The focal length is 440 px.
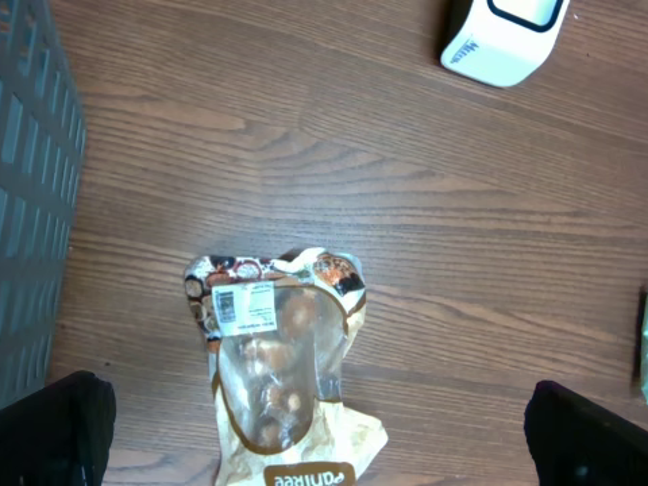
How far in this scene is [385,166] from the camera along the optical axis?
16.30 inches

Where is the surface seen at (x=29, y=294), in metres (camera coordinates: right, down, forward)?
(-0.161, 0.028, 0.236)

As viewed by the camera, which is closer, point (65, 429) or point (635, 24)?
point (65, 429)

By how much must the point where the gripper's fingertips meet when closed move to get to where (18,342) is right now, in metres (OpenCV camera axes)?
(-0.156, 0.017, 0.128)

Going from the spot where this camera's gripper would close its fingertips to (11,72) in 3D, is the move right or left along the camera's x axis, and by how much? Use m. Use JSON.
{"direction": "left", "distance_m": 0.113}

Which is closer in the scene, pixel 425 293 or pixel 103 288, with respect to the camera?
pixel 103 288

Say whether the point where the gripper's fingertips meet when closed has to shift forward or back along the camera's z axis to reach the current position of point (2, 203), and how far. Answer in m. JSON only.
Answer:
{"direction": "forward", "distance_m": 0.074}

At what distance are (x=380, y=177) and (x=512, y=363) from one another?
0.23 m

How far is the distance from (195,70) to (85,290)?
203 millimetres

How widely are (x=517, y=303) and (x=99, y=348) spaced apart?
0.39 m

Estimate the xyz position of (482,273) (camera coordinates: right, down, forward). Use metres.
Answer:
(0.156, 0.030, 0.433)

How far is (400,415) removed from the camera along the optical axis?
39.9 centimetres

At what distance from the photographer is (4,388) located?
20.7 cm

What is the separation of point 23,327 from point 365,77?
33.9 cm

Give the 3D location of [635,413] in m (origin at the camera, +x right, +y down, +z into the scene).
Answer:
(0.334, 0.184, 0.471)

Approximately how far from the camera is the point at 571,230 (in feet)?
1.53

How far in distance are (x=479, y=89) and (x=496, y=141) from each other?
5.5cm

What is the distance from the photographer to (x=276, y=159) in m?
0.39

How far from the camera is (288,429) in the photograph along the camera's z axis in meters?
0.37

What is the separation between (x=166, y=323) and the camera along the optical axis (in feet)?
1.16

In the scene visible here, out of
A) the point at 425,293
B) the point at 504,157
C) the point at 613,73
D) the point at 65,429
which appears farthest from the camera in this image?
the point at 613,73

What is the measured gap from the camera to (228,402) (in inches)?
14.19

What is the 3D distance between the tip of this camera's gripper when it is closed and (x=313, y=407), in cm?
30.3

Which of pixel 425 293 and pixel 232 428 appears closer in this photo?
pixel 232 428

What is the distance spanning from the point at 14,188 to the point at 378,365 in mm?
312

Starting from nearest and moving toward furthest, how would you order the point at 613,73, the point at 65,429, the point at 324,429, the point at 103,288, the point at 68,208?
1. the point at 65,429
2. the point at 68,208
3. the point at 103,288
4. the point at 324,429
5. the point at 613,73

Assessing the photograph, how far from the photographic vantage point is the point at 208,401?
14.07 inches
